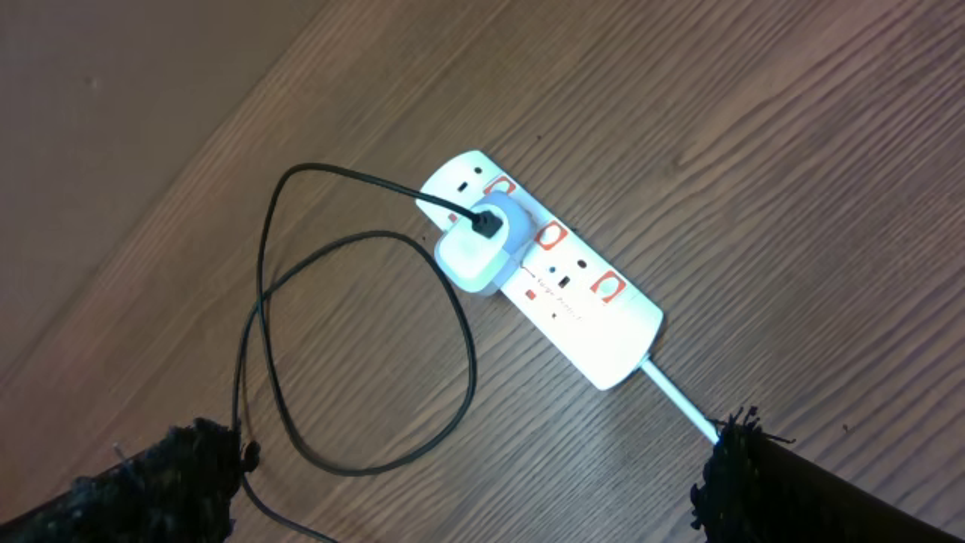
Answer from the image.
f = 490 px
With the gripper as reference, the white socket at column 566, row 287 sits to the right.
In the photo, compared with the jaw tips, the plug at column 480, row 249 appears higher.
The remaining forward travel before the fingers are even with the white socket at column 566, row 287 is 22.7 centimetres.
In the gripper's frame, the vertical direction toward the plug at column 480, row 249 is down.
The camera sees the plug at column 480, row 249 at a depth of 32.6 centimetres.
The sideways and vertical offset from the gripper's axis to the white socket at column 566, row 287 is 5.8 centimetres to the right and 7.8 centimetres down.
